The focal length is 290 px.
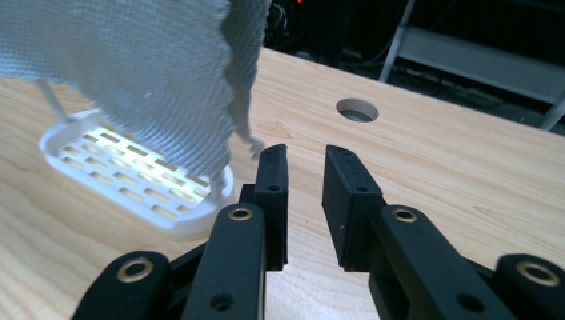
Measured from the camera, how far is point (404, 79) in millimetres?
1745

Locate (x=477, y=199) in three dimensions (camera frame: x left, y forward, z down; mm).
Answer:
(-171, 251, 35)

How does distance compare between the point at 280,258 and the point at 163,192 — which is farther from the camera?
the point at 163,192

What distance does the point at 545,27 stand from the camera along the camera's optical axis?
1350 millimetres

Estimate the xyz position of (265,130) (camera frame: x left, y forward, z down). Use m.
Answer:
(0.017, 0.298, -0.030)

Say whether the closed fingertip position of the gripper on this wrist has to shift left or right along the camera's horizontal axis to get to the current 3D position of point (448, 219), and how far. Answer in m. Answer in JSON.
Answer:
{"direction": "right", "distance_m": 0.125}

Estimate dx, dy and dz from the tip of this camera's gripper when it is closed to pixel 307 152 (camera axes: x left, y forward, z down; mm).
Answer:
(-15, 164, -13)

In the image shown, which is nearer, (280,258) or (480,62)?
(280,258)

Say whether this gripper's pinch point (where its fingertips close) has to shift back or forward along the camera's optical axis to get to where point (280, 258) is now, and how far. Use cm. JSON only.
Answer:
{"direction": "back", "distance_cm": 3.1}

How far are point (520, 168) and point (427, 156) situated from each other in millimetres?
94

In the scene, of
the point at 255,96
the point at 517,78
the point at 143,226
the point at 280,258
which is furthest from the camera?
the point at 517,78

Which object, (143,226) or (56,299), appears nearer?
(56,299)

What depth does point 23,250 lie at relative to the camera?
18.6cm

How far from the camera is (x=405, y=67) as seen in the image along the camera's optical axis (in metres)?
1.771

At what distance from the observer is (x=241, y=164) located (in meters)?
0.262

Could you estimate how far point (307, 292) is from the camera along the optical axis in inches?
7.11

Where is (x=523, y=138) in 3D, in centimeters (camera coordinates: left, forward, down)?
(-27.2, 32.4, -2.4)

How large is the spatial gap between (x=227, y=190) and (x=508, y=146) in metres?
0.305

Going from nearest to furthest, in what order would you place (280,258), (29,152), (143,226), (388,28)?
(280,258) < (143,226) < (29,152) < (388,28)

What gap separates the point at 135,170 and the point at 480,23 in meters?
1.805

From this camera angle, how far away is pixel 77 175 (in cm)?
21.5

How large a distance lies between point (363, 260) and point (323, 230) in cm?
13.8

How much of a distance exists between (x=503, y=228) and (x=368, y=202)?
22.4 cm

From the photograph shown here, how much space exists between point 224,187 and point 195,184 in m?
0.027

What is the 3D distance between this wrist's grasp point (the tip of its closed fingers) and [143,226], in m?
0.148

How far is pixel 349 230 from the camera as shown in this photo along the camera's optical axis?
7.7 centimetres

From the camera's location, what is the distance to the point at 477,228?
0.228m
